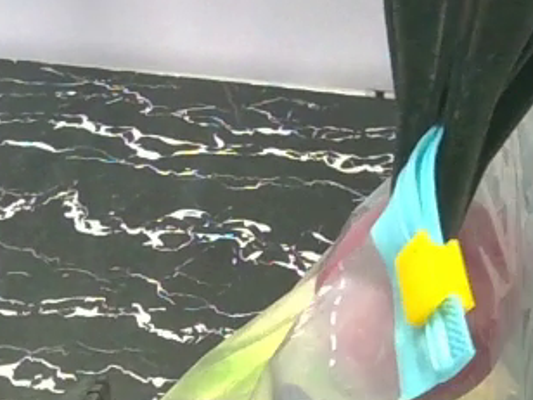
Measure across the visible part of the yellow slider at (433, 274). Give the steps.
Actual size ~ 1.1 cm
Edges: (398, 284), (465, 266)
Apparent size = sqrt((465 - 398)**2 + (284 - 266)**2) = 69 px
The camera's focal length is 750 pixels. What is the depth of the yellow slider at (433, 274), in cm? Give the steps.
Distance from the camera = focal length * actual size / apparent size = 750 * 1.1 / 69 = 12.0 cm
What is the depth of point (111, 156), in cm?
64.4
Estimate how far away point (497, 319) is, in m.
0.173
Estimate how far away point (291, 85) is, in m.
0.778
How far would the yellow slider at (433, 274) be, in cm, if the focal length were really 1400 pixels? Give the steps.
Distance from the camera = focal length * actual size / apparent size = 1400 * 1.1 / 69 = 22.3 cm
